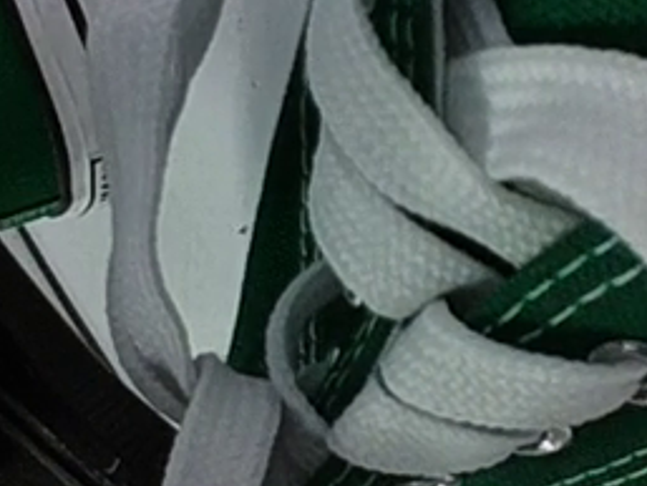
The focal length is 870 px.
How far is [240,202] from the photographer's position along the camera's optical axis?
0.205 meters

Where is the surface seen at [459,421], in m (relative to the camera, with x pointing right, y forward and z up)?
(0.012, 0.079, -0.017)

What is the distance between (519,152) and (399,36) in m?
0.015

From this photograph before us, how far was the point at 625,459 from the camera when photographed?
0.268ft

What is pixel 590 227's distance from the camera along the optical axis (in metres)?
0.064

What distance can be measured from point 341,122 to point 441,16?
0.013 meters

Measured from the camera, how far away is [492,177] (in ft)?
0.216

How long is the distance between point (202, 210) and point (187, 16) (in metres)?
0.144

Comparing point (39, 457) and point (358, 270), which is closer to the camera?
point (358, 270)

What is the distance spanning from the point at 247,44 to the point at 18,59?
3.01 inches

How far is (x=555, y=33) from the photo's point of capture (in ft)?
0.207

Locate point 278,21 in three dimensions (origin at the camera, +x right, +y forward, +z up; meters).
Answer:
(-0.009, 0.168, 0.044)

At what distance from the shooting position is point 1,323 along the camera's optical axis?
113 millimetres

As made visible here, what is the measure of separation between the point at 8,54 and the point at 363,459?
174 millimetres

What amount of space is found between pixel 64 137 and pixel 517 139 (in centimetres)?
18.2

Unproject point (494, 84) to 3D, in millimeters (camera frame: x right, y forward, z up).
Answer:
(13, 64, 12)

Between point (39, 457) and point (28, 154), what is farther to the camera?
point (28, 154)

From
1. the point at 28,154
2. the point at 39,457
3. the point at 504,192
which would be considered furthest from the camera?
the point at 28,154

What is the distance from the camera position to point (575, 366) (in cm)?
7.0

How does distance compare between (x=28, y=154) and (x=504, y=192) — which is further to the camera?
(x=28, y=154)

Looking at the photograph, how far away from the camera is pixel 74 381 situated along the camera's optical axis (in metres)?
0.107

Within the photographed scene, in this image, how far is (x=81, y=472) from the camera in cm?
10.6

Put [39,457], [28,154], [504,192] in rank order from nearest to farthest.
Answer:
[504,192]
[39,457]
[28,154]
